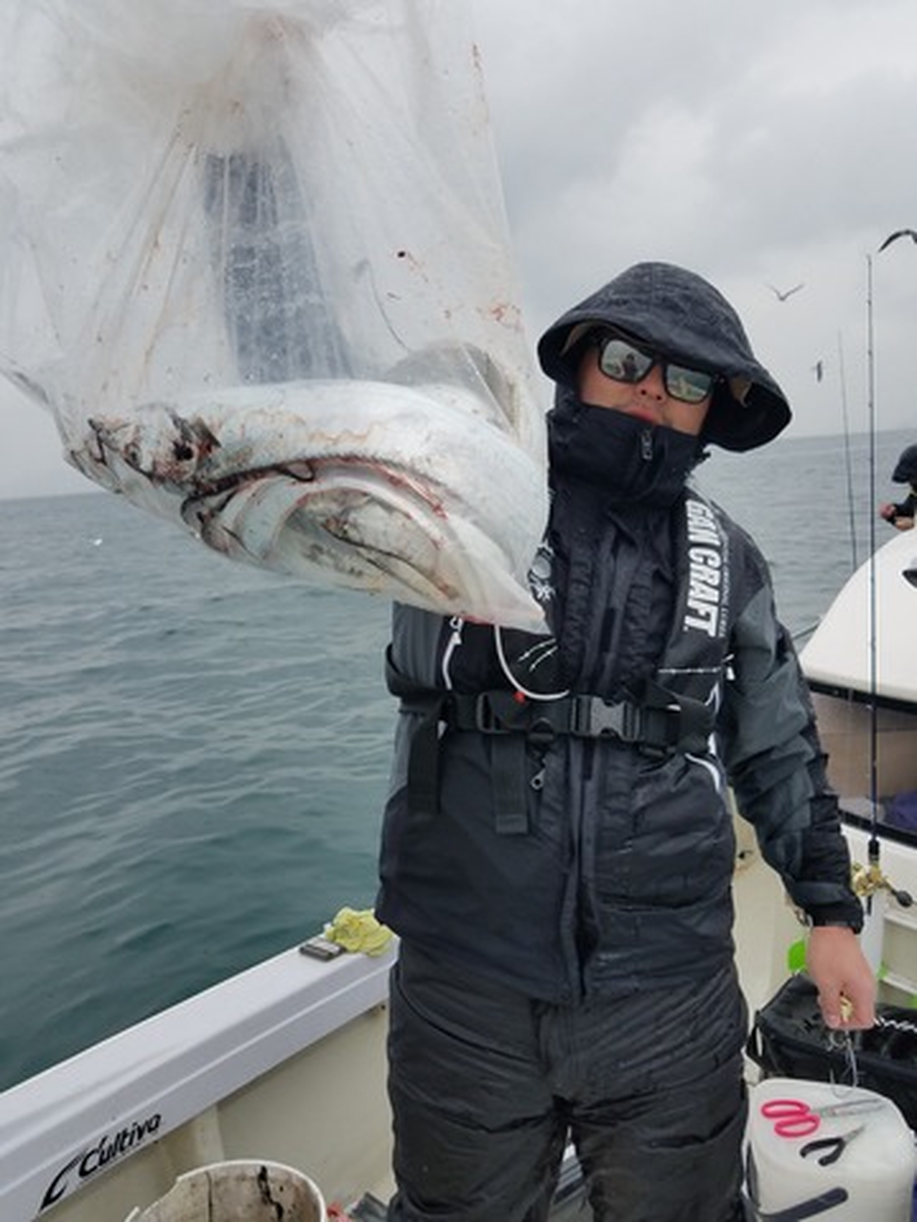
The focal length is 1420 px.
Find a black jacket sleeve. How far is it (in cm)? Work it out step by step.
Location: (783, 767)
Edge pixels: (760, 561), (826, 922)
Span in the image = sqrt((826 - 760)**2 + (922 - 561)**2) = 367 px
Real span ~ 48.6 cm
Depth = focal length * real span / span in the image = 1420 * 48.6 / 367 = 188.0 cm
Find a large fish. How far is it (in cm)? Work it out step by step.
Location: (340, 487)
Edge pixels: (85, 436), (528, 528)
Span in the image = sqrt((528 - 85)**2 + (528 - 436)**2) = 452 px
Real span ~ 41.3 cm
Depth = focal length * real span / span in the image = 1420 * 41.3 / 452 = 129.7 cm
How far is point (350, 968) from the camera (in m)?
2.50
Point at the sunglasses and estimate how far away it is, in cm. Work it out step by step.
Location: (643, 362)
Edge pixels: (594, 342), (711, 390)
Span in the image = sqrt((711 - 594)**2 + (390 - 342)**2) = 126 px
Real span ~ 15.7 cm
Depth = focal length * real span / span in the image = 1420 * 15.7 / 126 = 176.9 cm
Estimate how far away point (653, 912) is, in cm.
166.7
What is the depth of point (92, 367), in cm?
138.2
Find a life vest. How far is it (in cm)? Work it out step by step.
Location: (587, 714)
Edge pixels: (408, 787), (729, 614)
Span in the image = sqrt((729 - 408)**2 + (787 - 614)**2) = 365 px
Real span ~ 43.1 cm
Depth = focal length * real span / span in the image = 1420 * 43.1 / 365 = 167.7 cm
